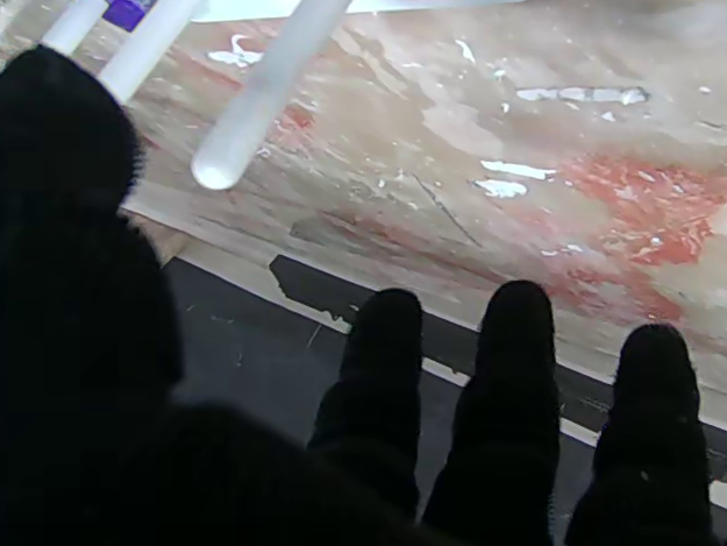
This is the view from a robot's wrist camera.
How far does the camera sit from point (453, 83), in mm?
About 250 mm.

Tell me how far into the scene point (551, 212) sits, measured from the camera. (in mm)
Close to 321 mm.

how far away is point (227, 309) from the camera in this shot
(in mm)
It's about 805 mm away.

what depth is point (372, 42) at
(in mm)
250 mm, roughly.

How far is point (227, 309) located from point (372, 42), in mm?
It comes to 594 mm.

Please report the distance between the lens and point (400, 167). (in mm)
The camera is 362 mm from point (400, 167).

